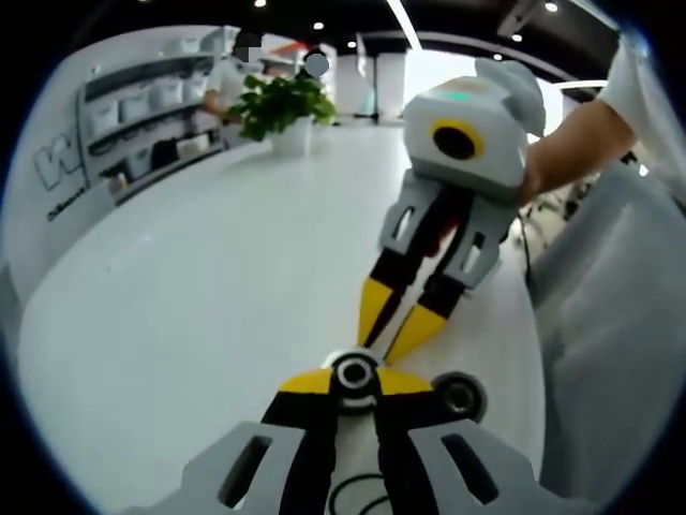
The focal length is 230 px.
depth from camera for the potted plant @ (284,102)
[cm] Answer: 53.6 centimetres
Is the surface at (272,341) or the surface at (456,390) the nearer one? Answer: the surface at (456,390)
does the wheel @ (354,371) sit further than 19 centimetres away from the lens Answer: no
